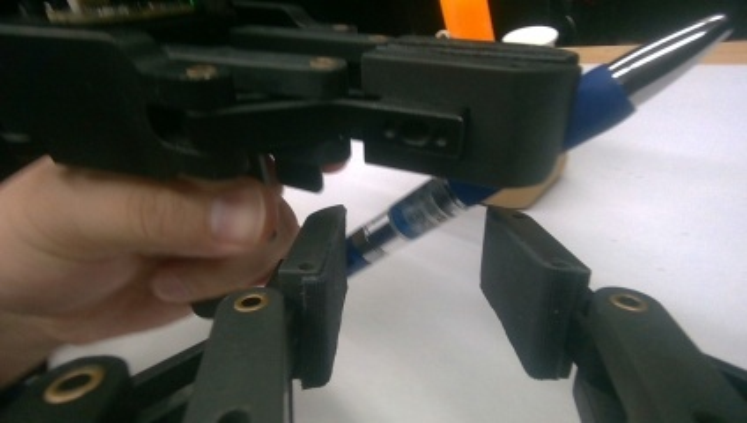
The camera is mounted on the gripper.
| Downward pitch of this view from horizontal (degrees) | 34 |
